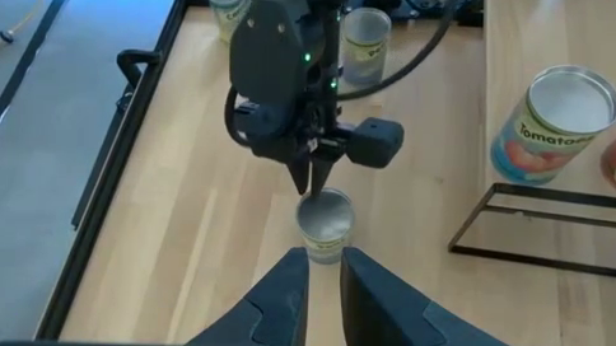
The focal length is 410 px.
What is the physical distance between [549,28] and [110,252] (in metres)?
0.64

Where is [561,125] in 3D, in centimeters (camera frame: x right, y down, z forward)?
(20.2, -3.8, 34.2)

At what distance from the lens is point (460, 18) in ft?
2.39

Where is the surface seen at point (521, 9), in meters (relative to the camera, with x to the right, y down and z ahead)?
(0.262, -0.201, 0.533)

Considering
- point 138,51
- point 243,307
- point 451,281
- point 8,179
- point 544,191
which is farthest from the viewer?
point 8,179

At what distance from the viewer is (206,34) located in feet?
2.47

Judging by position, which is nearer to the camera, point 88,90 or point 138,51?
point 138,51

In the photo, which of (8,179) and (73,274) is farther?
(8,179)

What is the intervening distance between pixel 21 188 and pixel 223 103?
4.433 ft

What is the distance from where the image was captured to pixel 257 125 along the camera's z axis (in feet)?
1.21

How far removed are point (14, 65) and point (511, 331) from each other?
227.1cm

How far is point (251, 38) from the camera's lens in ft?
1.02

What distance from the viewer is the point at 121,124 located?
0.65 m

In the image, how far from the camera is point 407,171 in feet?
1.98

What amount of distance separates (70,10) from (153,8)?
451 millimetres

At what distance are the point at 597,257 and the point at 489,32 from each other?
314mm

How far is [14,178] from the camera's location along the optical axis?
62.54 inches

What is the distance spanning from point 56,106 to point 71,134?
7.54 inches

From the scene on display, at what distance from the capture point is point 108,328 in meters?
0.52

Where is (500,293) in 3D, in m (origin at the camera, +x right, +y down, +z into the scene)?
(0.239, 0.150, 0.518)

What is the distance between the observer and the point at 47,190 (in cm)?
155.3

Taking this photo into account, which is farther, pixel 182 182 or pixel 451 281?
pixel 182 182

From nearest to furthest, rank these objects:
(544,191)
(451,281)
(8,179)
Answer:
(544,191)
(451,281)
(8,179)
